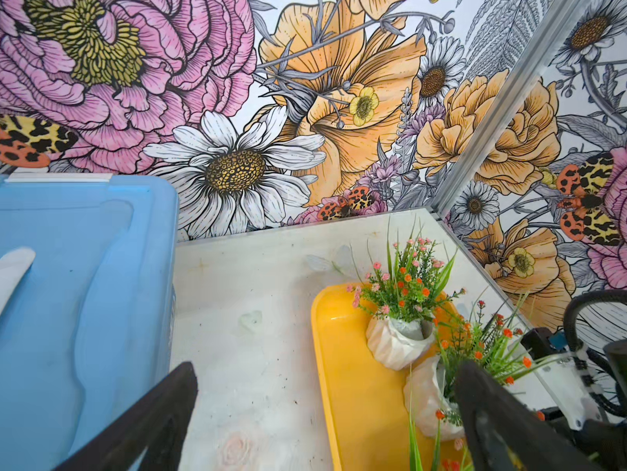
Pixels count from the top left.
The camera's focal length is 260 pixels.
Operator: What is the depth value of the point at column 522, row 431? Use a full sentence.
Robot: The photo places the point at column 522, row 431 at a depth of 2.6 in.
Operator: how far away is the point at column 493, row 433 from the point at column 410, row 355
Use a full sentence.
Robot: The distance of the point at column 410, row 355 from the point at column 493, row 433 is about 13.5 in.
Operator: Quick one: depth of the point at column 438, row 114? Use a full sentence.
Robot: The distance between the lens and the point at column 438, row 114 is 21.2 in.
Operator: Find the depth of the point at column 396, row 417. Use a full sentence.
Robot: The distance from the camera to the point at column 396, row 417 is 14.9 in.
